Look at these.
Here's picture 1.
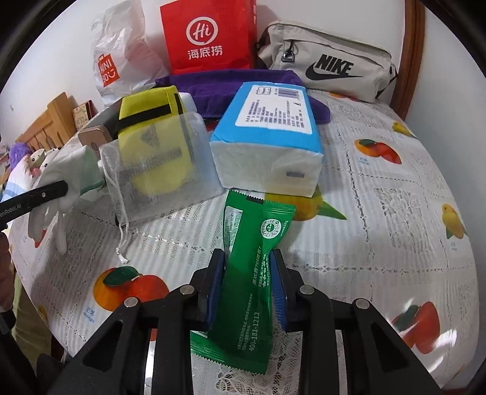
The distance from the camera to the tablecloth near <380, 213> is 6 in.
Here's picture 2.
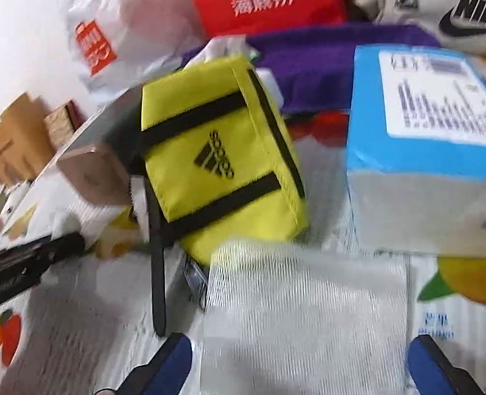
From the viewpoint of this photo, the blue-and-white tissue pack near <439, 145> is 4 in away.
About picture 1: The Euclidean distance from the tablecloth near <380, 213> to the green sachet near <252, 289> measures 6 in.
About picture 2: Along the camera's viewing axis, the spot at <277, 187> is 6 in out.
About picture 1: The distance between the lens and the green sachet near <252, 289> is 4 in.
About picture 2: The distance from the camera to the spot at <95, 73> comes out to 18 in.
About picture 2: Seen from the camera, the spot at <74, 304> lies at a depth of 7 in.
